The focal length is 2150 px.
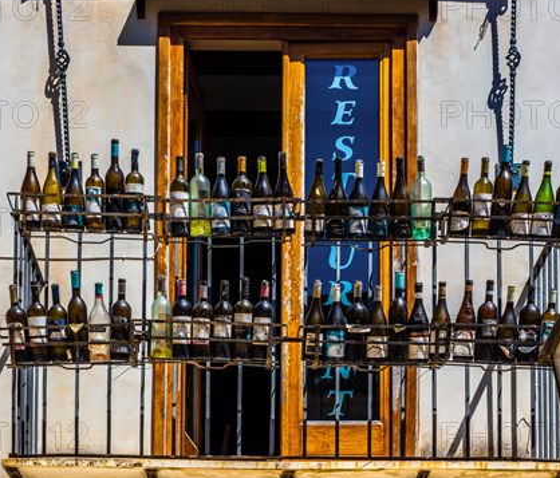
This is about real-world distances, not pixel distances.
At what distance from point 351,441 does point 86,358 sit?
140 cm

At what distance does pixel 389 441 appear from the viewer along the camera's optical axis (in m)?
10.4

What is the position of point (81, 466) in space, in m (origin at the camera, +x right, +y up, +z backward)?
(-0.89, -1.02, -9.65)

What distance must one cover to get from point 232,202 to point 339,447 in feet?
4.41

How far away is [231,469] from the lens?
9.64m

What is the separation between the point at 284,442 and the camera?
10405 millimetres

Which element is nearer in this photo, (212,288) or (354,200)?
(354,200)

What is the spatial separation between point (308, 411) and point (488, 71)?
6.43 feet

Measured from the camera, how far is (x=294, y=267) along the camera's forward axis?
10.7 m

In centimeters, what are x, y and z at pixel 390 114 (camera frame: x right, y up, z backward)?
(56, 63, -1088)

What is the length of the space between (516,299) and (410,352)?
769 millimetres

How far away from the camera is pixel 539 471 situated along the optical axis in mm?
9736

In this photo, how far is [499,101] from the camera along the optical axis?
10.9 metres

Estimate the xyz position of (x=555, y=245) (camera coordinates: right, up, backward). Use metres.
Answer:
(1.31, -0.03, -10.22)

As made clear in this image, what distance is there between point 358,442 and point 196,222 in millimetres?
1372

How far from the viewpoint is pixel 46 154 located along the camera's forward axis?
10.8m

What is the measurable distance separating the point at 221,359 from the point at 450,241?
4.14 feet

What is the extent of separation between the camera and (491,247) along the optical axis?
10.5 meters

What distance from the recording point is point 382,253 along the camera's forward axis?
10.7 metres

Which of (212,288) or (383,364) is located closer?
(383,364)
